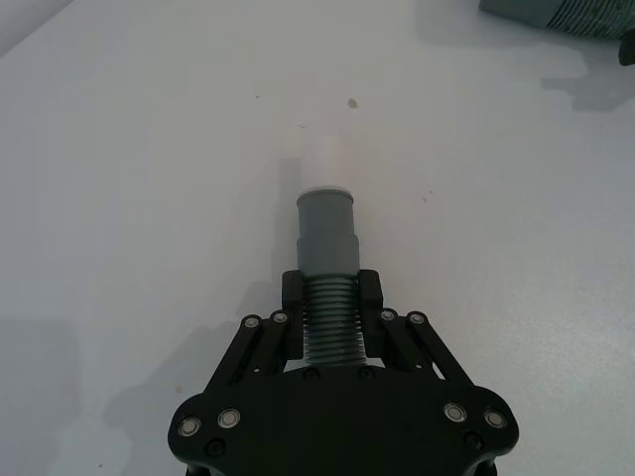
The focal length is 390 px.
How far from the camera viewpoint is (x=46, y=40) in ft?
0.664

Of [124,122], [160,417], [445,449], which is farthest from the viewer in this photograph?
[124,122]

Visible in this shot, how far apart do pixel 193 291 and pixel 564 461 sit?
176 mm

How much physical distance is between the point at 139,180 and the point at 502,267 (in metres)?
0.180

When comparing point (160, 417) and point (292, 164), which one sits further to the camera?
point (292, 164)

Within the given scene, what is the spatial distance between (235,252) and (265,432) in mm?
97

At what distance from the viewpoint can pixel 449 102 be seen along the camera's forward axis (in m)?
0.224

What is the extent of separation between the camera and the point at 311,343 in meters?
0.154

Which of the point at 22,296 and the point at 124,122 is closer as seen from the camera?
the point at 22,296

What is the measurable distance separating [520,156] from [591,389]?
124mm

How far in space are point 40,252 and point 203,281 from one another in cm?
6.9

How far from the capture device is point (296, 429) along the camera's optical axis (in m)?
0.092

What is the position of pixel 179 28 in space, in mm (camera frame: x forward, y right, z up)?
(216, -77, 118)

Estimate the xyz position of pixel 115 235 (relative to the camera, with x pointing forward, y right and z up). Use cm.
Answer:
(17.1, -8.9, 0.2)

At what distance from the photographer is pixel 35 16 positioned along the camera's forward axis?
207 mm

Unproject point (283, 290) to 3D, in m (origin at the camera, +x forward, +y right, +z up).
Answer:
(0.156, -0.013, -0.020)

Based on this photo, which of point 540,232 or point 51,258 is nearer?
point 51,258

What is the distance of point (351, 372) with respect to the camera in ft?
0.359

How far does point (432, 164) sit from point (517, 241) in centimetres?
5.9

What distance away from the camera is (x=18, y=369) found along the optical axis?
148 mm

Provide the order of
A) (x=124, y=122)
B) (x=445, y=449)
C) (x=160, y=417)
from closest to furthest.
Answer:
1. (x=445, y=449)
2. (x=160, y=417)
3. (x=124, y=122)

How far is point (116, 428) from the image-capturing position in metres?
0.147

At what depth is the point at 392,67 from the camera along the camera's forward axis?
0.743ft
